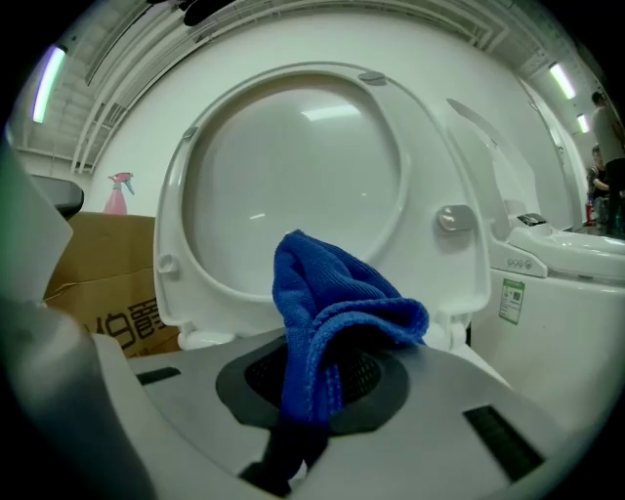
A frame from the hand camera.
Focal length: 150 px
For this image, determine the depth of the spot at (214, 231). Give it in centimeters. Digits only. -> 14.5
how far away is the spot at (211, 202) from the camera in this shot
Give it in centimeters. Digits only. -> 15.0
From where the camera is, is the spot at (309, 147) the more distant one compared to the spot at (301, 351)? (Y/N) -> Y.
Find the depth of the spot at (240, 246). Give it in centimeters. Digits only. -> 14.1
